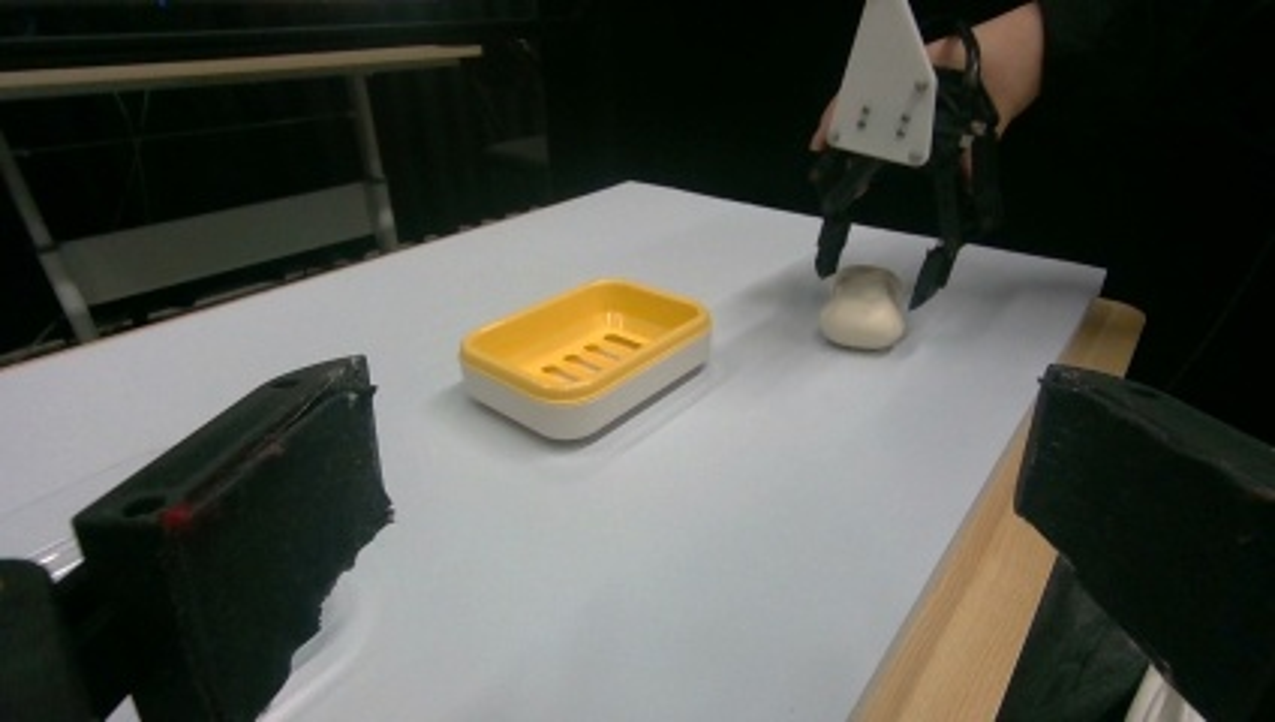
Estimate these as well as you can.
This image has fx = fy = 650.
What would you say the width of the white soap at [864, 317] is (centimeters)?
4.8 cm
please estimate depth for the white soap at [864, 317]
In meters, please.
0.397 m
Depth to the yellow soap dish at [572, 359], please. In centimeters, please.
38.6 cm
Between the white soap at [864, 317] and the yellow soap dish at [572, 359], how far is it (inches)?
7.0 in
